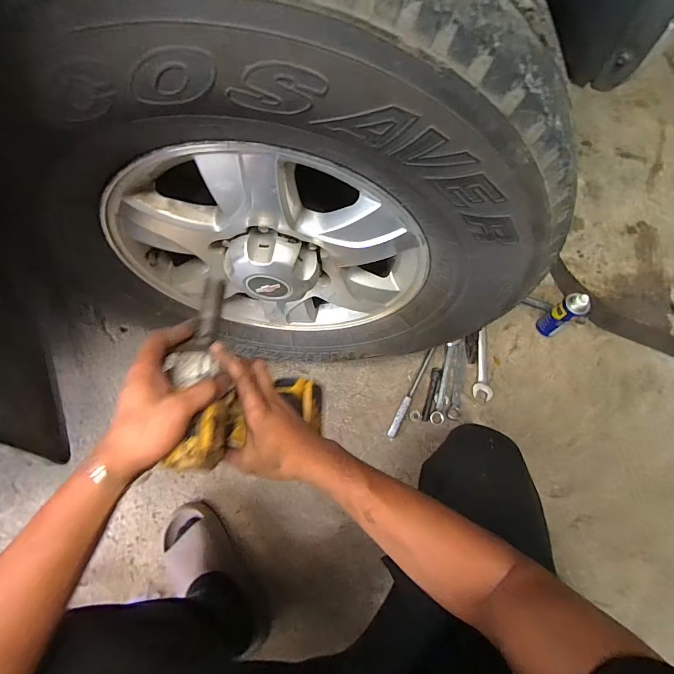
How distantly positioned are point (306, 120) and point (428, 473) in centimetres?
51.4

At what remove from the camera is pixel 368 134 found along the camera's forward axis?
273 mm

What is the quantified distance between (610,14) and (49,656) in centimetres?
90.5

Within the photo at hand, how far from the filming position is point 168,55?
23.2 cm

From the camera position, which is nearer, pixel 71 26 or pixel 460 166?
pixel 71 26

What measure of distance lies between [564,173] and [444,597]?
1.380 feet

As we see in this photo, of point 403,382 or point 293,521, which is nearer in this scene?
point 293,521

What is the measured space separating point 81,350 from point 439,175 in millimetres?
965

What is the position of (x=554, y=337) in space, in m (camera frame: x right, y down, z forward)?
(0.537, 0.000, 0.925)

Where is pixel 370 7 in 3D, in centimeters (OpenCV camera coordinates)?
(2.0, -19.4, 21.2)

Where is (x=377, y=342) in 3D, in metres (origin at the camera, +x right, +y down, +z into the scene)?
(0.075, 0.009, 0.700)

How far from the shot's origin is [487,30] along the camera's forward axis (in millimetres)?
232

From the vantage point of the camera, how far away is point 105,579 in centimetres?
75.8

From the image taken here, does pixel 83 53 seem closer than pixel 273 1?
No

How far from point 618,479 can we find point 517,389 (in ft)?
0.885

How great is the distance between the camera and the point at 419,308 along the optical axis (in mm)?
593

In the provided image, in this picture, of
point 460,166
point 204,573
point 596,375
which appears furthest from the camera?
point 596,375

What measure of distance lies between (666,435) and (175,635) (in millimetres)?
1026

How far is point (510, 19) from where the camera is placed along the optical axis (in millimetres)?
240

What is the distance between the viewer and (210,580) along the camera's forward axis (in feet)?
2.302

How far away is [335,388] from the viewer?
898 mm

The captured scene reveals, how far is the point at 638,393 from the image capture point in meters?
0.891

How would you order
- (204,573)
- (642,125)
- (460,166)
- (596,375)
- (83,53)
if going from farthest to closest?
1. (642,125)
2. (596,375)
3. (204,573)
4. (460,166)
5. (83,53)
